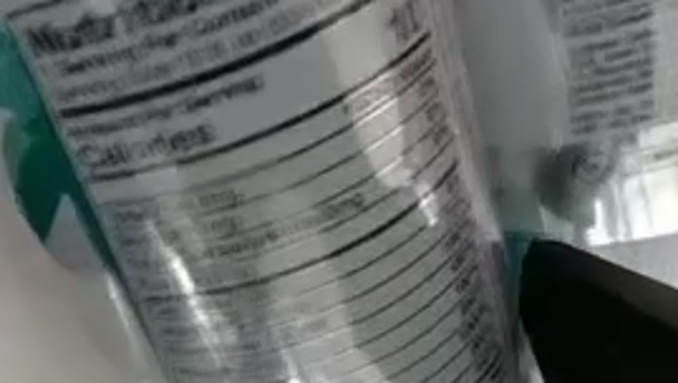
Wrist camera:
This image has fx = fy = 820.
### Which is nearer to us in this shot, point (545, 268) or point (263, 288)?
Point (263, 288) is nearer the lens.

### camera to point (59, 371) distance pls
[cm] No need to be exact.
The camera is 13 cm from point (59, 371).

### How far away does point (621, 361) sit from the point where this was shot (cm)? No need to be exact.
It's about 10 cm away.

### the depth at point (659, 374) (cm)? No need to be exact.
It's about 9 cm away.

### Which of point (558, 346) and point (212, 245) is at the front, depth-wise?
That's point (212, 245).

